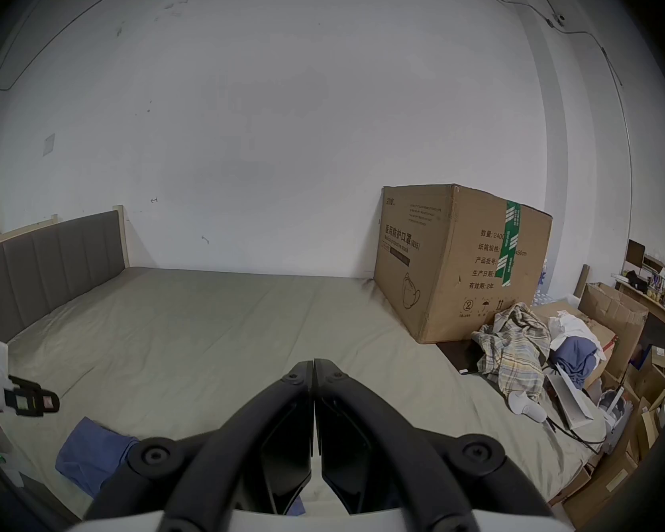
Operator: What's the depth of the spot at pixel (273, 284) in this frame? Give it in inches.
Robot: About 40.1 in.
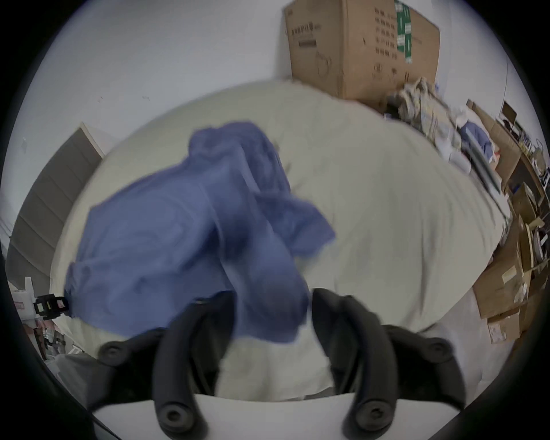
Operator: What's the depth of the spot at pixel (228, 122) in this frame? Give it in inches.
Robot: About 14.7 in.
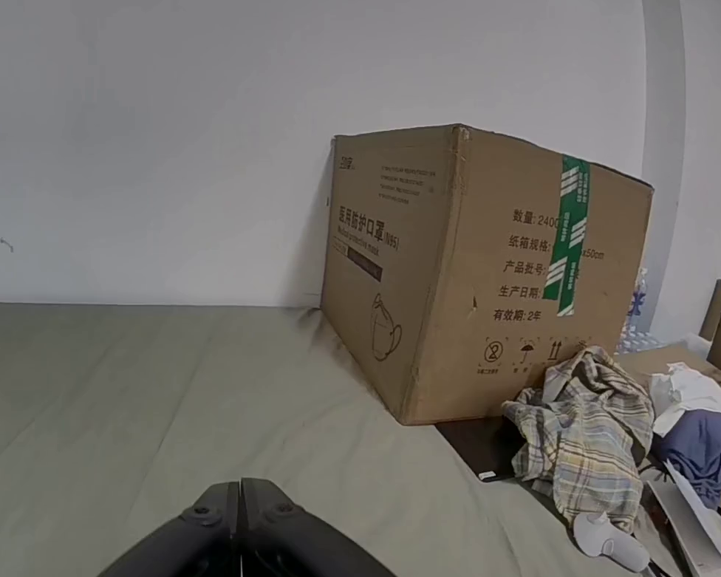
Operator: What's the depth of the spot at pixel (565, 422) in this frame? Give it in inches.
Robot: About 23.1 in.
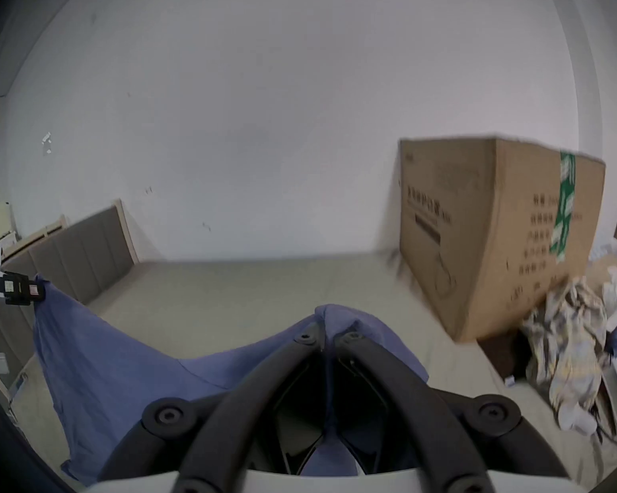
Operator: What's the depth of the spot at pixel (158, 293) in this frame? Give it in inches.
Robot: About 32.6 in.
